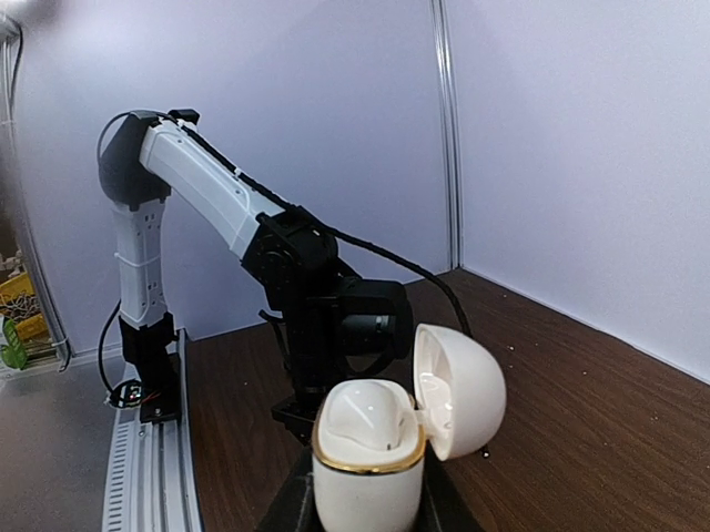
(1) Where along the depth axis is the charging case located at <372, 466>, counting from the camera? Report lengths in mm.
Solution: 63 millimetres
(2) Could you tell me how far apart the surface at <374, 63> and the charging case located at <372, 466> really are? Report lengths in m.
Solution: 0.884 metres
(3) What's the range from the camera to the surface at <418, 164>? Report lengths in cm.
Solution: 91.2 centimetres
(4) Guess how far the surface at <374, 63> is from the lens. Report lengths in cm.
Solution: 79.0 centimetres
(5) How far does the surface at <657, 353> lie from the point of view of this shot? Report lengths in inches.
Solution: 20.1 inches
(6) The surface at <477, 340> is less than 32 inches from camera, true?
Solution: Yes
